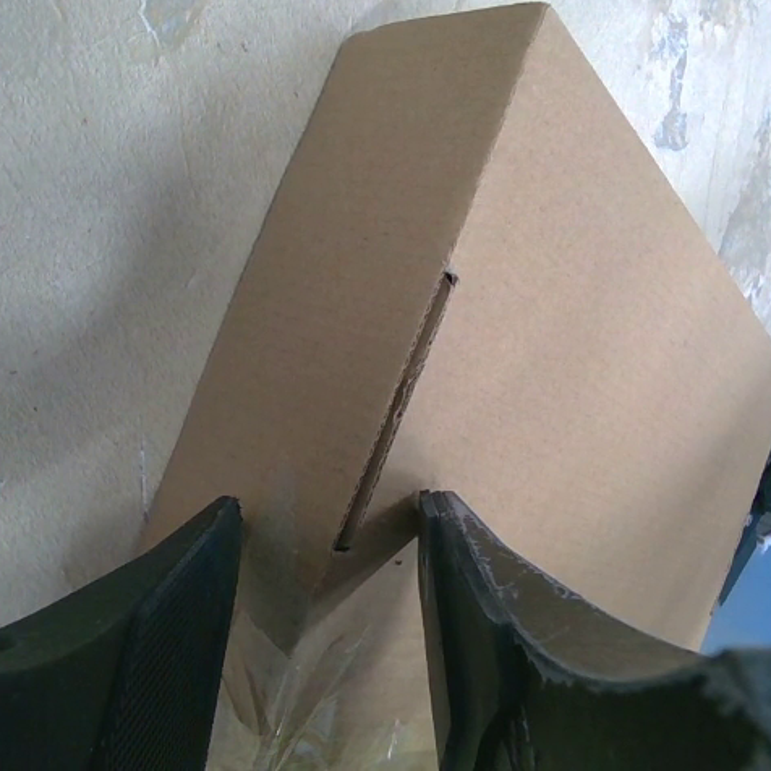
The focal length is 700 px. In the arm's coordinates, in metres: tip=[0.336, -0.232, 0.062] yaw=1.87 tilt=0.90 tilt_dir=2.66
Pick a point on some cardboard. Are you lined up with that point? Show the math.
Cardboard: pixel (494, 342)
Going straight down, the gripper lands at: (337, 502)
Gap right in the picture: about 0.034 m
Gap up in the picture: about 0.032 m
Picture right, in the arm's axes = (cos(yaw), sin(yaw)) = (cos(1.87), sin(1.87)) = (-0.295, 0.956)
Picture up, in the arm's axes = (-sin(yaw), cos(yaw)) = (-0.956, -0.295)
Move = gap right * picture right + gap up * picture up = 0.034 * (-0.295, 0.956) + 0.032 * (-0.956, -0.295) = (-0.041, 0.023) m
Goal = tip + move = (0.336, -0.232) + (-0.041, 0.023) = (0.295, -0.209) m
Length of the move = sqrt((-0.041)^2 + 0.023^2) = 0.047 m
Lined up (within 0.02 m)? 0.047 >= 0.02, so no
